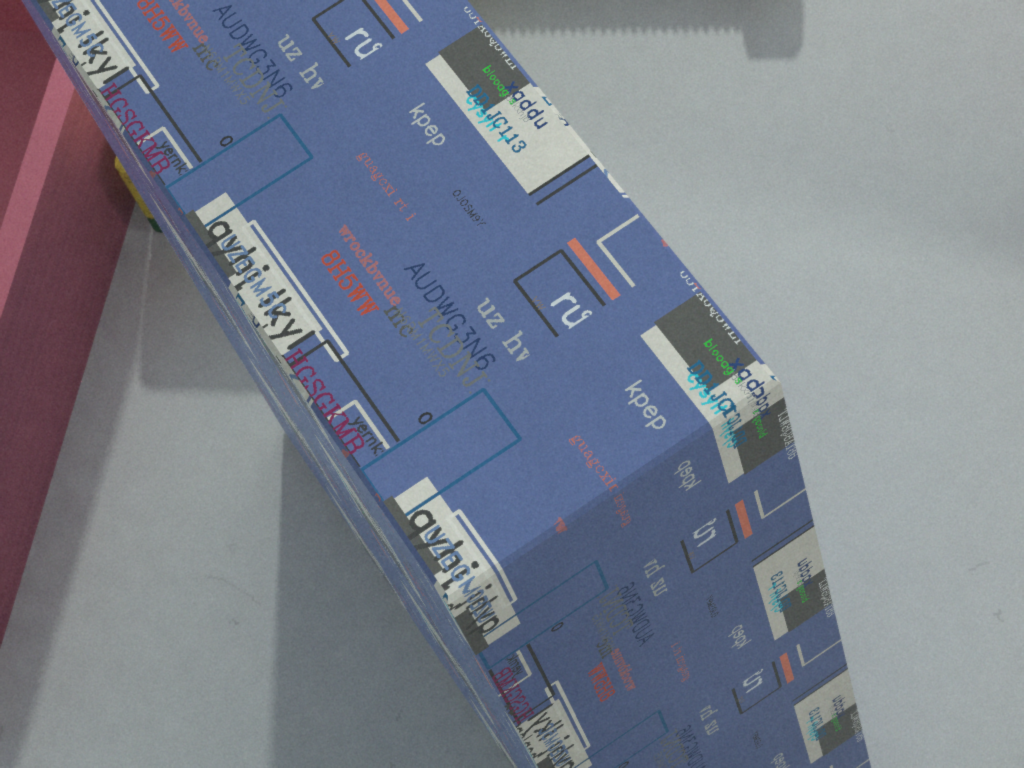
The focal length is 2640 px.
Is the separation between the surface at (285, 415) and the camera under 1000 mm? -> yes
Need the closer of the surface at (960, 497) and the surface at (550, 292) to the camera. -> surface at (550, 292)
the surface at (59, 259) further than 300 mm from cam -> yes
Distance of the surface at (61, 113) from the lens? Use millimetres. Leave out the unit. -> 624
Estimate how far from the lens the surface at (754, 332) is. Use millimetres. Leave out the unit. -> 614
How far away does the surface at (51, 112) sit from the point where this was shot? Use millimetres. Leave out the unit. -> 624
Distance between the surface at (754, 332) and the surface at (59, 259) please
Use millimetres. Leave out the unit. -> 165
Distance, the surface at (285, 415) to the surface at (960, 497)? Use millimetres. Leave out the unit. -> 154
